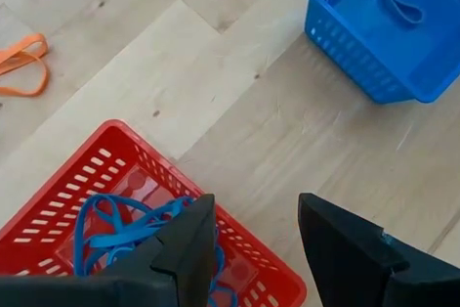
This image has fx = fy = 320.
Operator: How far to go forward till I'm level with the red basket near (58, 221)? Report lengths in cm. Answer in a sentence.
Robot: I'd say 8.2 centimetres.
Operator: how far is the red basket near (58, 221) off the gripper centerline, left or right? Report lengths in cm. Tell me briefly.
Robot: Probably 12.1 centimetres to the left.
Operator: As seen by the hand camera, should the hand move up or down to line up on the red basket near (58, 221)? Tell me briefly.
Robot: Down, in its own frame.
